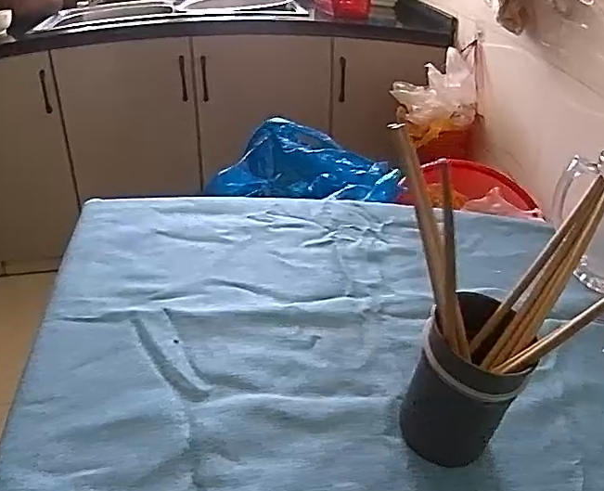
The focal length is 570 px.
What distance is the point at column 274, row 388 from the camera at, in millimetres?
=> The distance from the camera to the point at column 274, row 388 is 432 millimetres.
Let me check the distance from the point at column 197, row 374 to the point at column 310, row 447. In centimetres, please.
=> The real-world distance between the point at column 197, row 374 and the point at column 310, row 447 is approximately 11.0 centimetres.
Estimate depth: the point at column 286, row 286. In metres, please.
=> The estimated depth of the point at column 286, row 286 from the camera is 0.547 metres.
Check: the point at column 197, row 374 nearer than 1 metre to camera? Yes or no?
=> yes
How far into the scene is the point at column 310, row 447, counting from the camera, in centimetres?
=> The point at column 310, row 447 appears at a camera distance of 38.8 centimetres.
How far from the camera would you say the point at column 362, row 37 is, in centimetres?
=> Seen from the camera, the point at column 362, row 37 lies at a depth of 147.6 centimetres.
